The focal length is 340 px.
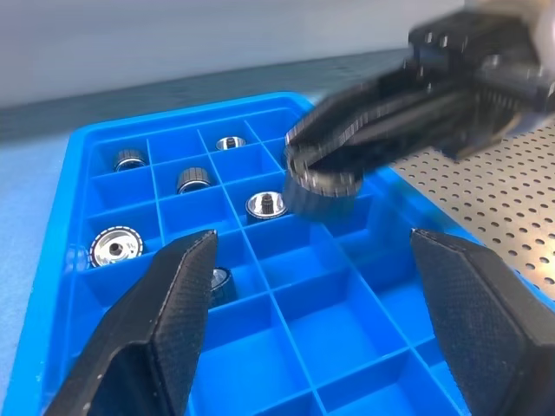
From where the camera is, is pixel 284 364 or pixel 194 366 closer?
pixel 194 366

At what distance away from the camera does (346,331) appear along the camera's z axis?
7.85 inches

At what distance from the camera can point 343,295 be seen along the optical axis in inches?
8.27

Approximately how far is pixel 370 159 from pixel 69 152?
0.875ft

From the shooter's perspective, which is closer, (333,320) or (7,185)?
(333,320)

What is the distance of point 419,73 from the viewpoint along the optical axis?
16.5 centimetres

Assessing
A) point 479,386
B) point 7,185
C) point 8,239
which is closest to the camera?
point 479,386

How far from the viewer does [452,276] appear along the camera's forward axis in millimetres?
82

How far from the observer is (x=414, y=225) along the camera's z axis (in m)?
0.221

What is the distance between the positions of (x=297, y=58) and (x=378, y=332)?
1.837ft

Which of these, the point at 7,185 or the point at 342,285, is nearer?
the point at 342,285

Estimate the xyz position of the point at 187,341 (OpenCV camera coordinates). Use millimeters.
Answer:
(-21, 30, 77)

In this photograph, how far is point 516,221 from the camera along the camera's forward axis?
0.930 feet

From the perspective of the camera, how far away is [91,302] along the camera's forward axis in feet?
0.660

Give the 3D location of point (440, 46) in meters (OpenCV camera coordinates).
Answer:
(0.069, -0.072, 0.148)

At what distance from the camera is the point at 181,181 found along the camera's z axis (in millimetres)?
285

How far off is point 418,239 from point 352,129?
0.188 feet

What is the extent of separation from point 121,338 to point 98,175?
0.267 meters

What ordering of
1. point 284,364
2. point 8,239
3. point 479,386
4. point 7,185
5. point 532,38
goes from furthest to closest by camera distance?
point 7,185 → point 8,239 → point 284,364 → point 532,38 → point 479,386

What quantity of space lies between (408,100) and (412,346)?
4.51 inches

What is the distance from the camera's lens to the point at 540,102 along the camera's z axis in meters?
0.128

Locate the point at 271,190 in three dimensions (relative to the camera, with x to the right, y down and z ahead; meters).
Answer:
(-0.007, -0.016, 0.284)

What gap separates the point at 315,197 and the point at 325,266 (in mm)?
102
